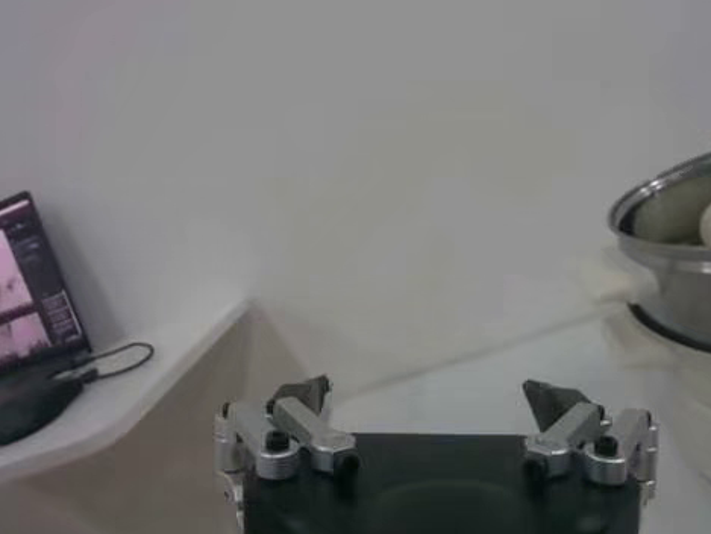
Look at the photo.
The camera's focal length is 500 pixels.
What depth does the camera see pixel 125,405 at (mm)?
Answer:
505
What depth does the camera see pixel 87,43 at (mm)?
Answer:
738
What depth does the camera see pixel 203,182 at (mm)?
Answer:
757
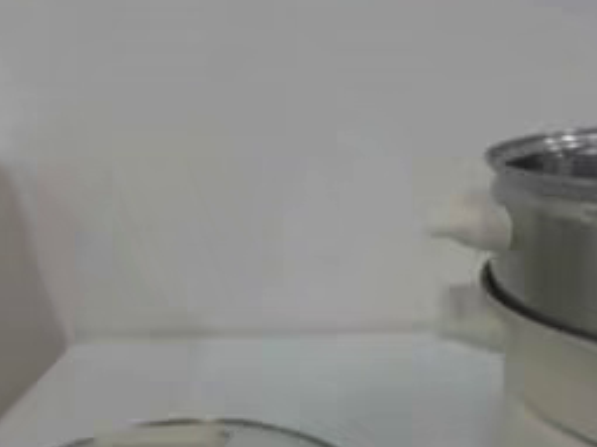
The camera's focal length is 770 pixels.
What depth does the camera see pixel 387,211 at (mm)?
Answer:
788
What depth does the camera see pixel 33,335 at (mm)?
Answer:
843
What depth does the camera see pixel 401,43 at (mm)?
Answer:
758
